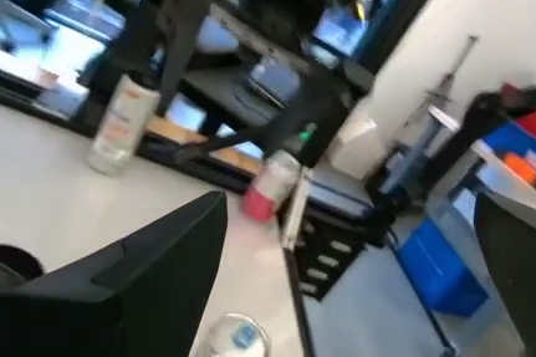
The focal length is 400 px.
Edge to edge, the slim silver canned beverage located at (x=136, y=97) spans 6 centimeters.
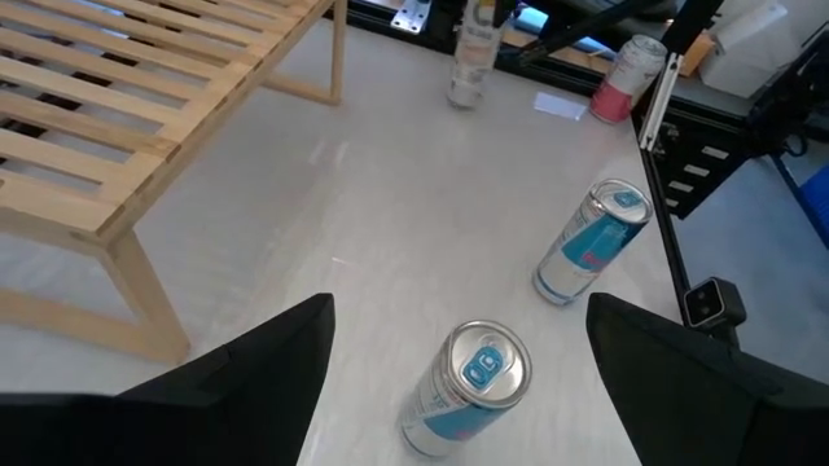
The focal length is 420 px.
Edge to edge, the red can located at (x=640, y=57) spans 6 centimeters.
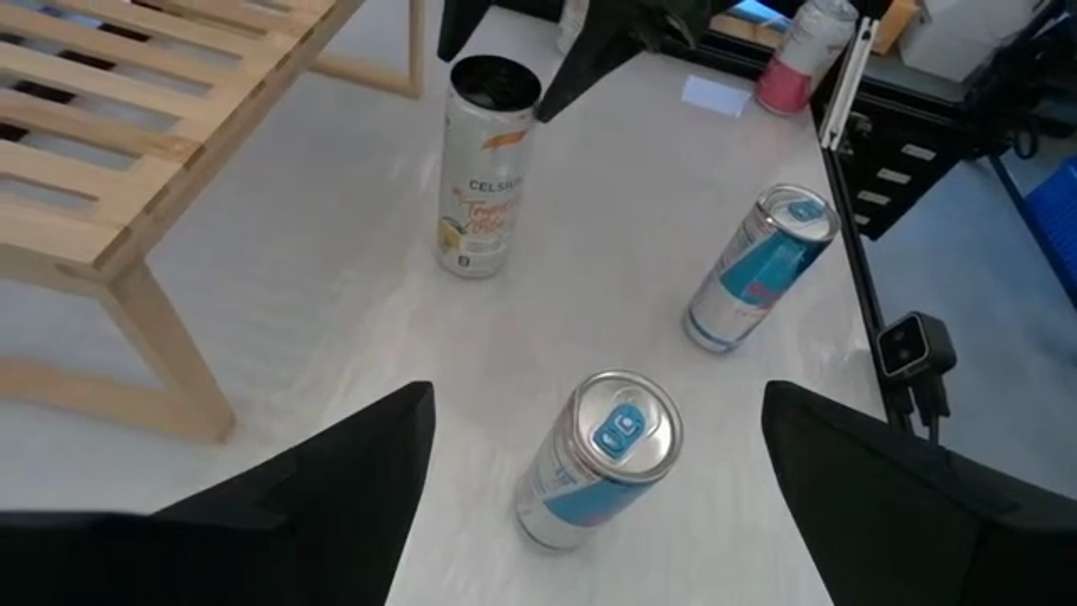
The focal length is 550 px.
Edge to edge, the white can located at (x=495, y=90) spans 5 centimeters.
